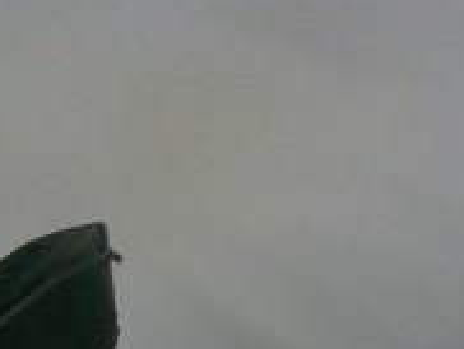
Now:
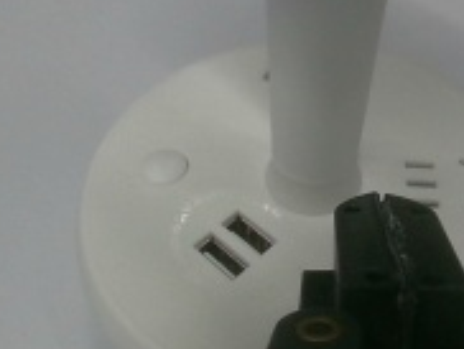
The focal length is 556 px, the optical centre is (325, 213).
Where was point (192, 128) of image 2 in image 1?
out of view
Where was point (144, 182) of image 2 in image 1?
out of view
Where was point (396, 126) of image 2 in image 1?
out of view
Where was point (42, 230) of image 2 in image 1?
out of view
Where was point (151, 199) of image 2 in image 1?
out of view
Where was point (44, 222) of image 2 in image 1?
out of view
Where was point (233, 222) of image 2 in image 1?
out of view
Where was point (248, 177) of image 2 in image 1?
out of view
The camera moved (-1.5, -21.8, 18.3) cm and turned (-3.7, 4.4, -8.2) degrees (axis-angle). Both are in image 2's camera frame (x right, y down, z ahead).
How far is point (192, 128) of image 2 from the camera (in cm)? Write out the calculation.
Same point in image 1: out of view, so can't triangulate
Depth ~ 15.0 cm
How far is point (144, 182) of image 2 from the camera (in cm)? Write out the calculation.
Same point in image 1: out of view, so can't triangulate
Depth ~ 13.9 cm
